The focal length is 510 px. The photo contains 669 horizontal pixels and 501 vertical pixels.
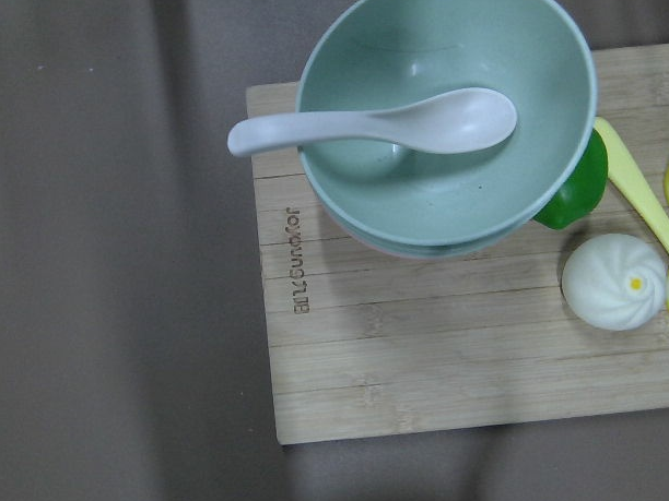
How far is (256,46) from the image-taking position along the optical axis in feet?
1.154

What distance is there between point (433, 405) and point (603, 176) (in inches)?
6.80

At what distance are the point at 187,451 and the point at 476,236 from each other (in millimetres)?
246

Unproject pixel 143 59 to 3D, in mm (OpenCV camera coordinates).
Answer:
(-134, -134, 353)

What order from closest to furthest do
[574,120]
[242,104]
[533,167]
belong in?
[574,120]
[533,167]
[242,104]

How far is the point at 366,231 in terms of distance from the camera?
23.0cm

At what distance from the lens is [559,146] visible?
22.9cm

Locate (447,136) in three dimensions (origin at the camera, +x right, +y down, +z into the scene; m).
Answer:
(0.059, -0.059, 0.264)

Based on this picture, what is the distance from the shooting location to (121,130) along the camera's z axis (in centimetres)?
35.1

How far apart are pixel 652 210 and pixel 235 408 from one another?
11.82 inches

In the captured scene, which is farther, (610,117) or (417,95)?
(610,117)

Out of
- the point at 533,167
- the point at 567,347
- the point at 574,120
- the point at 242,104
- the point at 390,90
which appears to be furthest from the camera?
the point at 242,104

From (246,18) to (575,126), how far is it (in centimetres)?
23.9

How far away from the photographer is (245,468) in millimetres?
337

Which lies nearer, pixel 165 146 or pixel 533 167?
pixel 533 167

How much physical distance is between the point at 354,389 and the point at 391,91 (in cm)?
18.6

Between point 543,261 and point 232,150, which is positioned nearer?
point 232,150

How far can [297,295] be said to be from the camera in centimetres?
33.2

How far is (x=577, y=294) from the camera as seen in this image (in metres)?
0.309

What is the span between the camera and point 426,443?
33.5 cm

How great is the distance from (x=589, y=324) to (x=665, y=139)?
13.3 cm

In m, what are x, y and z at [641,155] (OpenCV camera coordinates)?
(0.202, -0.063, 0.333)

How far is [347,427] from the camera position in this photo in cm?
32.8
